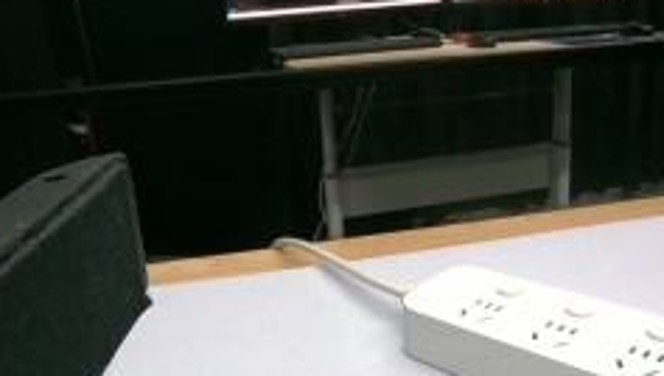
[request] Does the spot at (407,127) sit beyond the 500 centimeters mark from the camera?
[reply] no
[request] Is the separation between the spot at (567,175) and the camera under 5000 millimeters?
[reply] yes
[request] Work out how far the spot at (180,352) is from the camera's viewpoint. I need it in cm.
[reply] roughly 36.5 centimeters
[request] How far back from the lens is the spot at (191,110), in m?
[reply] roughly 2.078 meters
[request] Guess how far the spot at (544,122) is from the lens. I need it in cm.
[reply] roughly 233.2 centimeters
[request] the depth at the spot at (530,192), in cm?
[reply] roughly 221.9 centimeters
